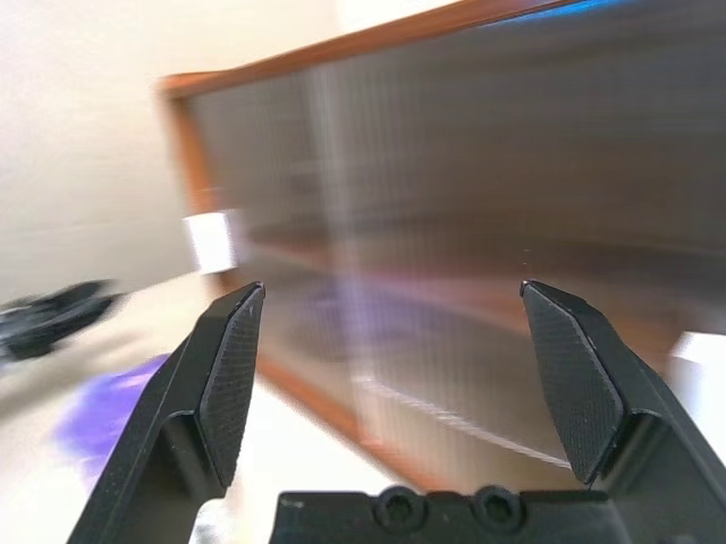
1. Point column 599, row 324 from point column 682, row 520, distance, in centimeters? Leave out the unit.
3
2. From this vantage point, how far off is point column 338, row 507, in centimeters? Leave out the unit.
6
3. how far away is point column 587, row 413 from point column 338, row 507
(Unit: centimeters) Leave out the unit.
5
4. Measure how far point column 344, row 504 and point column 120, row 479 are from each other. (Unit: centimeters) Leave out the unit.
3
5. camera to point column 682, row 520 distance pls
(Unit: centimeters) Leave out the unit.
6
